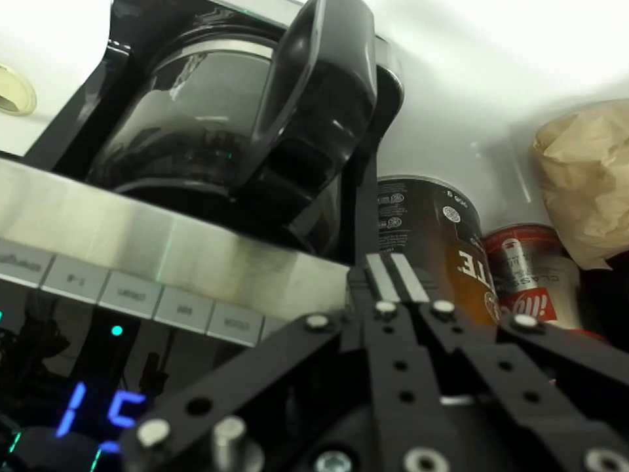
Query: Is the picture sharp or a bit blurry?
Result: A bit blurry
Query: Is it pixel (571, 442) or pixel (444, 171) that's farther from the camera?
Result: Pixel (444, 171).
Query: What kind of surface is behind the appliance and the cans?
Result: They are in front of a plain, pale surface.
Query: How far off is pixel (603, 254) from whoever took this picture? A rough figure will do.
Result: 42 centimetres.
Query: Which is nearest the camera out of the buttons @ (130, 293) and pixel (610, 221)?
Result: The buttons @ (130, 293).
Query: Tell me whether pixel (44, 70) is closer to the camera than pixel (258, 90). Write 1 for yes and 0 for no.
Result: 0
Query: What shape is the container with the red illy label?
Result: Cylindrical, like a can
